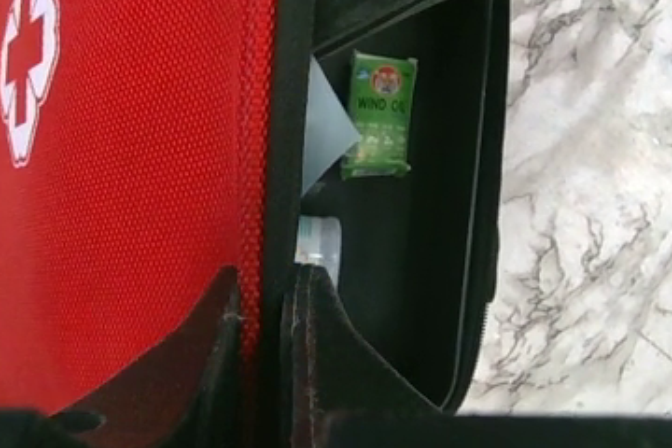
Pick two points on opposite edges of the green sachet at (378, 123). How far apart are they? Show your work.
Actual size ~ 6.1 cm
Endpoints: (375, 176), (384, 57)
Apparent size = sqrt((384 - 375)**2 + (176 - 57)**2) = 119 px
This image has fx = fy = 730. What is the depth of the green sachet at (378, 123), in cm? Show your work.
Depth = focal length * actual size / apparent size = 730 * 6.1 / 119 = 37.4 cm
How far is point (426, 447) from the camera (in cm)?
3.4
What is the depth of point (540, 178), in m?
0.408
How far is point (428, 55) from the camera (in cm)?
37.9
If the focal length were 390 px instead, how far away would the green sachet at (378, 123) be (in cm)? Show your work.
Depth = focal length * actual size / apparent size = 390 * 6.1 / 119 = 20.0 cm
